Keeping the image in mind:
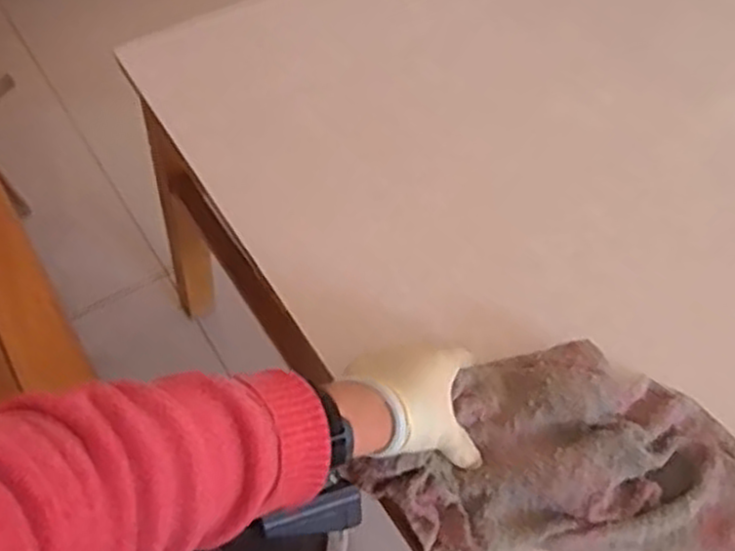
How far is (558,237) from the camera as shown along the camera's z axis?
30.10 inches

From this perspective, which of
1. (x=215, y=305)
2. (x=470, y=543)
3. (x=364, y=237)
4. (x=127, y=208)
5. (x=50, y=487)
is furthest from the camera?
(x=127, y=208)

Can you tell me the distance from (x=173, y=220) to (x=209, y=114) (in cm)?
41.2

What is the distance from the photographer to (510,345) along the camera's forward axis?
711 mm

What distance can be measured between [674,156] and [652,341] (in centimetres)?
32.0

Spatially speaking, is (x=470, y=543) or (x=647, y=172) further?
(x=647, y=172)

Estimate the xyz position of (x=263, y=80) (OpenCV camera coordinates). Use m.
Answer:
(-0.119, -0.222, 0.867)

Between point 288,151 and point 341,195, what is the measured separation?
0.278 feet

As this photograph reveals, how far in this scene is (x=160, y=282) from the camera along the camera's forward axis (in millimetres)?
1315

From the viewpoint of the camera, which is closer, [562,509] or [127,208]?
[562,509]

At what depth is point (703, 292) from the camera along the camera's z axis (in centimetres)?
74.6

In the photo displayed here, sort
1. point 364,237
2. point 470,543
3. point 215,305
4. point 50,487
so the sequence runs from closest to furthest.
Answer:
point 50,487
point 470,543
point 364,237
point 215,305

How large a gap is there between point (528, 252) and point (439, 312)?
11.1cm

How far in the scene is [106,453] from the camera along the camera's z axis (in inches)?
14.16

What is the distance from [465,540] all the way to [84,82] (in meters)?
1.506

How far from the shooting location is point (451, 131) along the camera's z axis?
2.649ft

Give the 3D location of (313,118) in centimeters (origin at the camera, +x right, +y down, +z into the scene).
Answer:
(-5.8, -17.0, 83.2)

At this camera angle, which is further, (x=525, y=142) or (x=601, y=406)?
(x=525, y=142)

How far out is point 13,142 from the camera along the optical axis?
1.723m

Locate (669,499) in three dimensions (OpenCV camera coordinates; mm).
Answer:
(224, 166, 604)

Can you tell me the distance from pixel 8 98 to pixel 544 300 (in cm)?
146.6

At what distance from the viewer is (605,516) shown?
1.963ft

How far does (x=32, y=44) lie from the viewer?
175.5 cm
